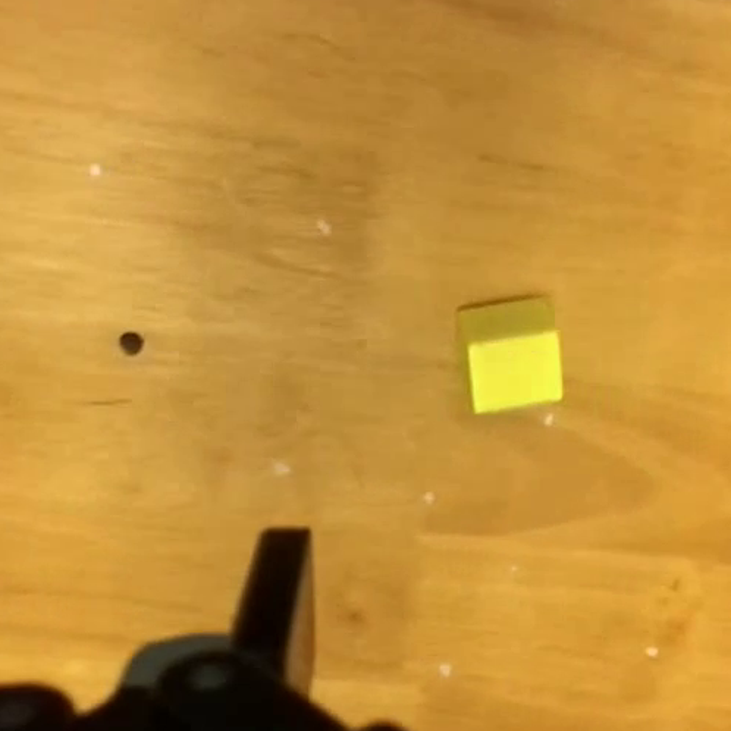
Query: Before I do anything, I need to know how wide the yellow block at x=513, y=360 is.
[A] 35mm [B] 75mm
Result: [A] 35mm
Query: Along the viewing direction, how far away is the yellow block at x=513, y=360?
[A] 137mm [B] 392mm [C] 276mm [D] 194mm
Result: [B] 392mm
